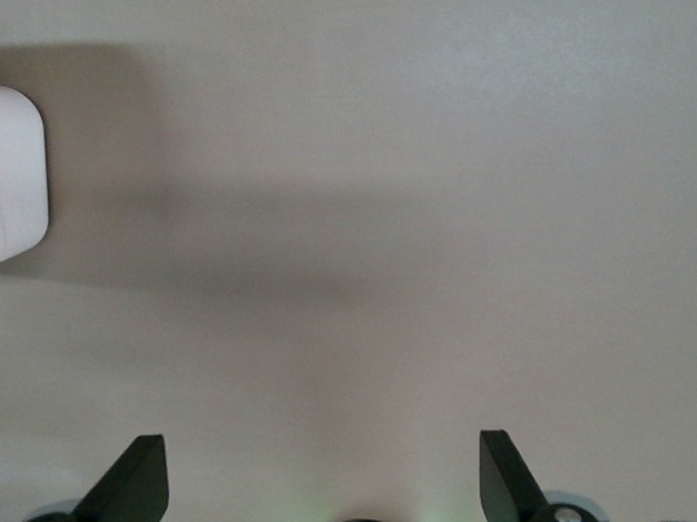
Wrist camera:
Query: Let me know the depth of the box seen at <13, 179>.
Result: Around 22.3 inches.
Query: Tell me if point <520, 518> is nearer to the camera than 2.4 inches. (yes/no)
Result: No.
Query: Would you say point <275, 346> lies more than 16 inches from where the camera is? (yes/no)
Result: Yes.
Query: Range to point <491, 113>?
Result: Around 22.4 inches.
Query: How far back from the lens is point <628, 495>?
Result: Around 26.4 inches.
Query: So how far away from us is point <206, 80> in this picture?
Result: Around 23.6 inches.
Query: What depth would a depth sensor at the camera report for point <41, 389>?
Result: Around 29.4 inches.
